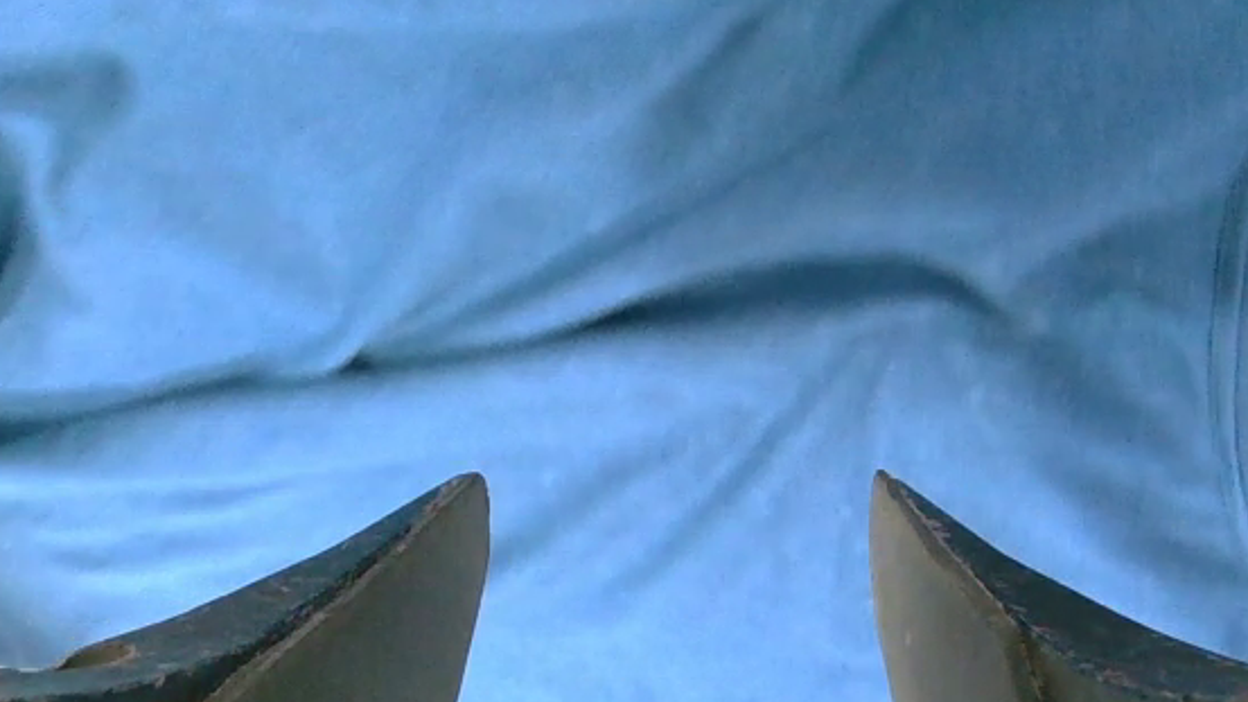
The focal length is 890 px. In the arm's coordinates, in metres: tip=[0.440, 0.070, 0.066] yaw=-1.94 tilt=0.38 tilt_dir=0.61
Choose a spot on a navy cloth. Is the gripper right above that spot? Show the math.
Navy cloth: at (666, 190)
Going straight down, the gripper lands at: (759, 331)
Error right in the image ~ -0.019 m
Error up in the image ~ 0.029 m
Image right, in the arm's axes = (cos(yaw), sin(yaw)) = (cos(-1.94), sin(-1.94)) = (-0.361, -0.933)
Image up, in the arm's axes = (-sin(yaw), cos(yaw)) = (0.933, -0.361)
Move = error right * image right + error up * image up = -0.019 * (-0.361, -0.933) + 0.029 * (0.933, -0.361) = (0.034, 0.007) m
Target = tip + move = (0.440, 0.070) + (0.034, 0.007) = (0.474, 0.077) m
Distance to move = sqrt(0.034**2 + 0.007**2) = 0.035 m
Lined up (within 0.02 m)? 0.035 >= 0.02, so no
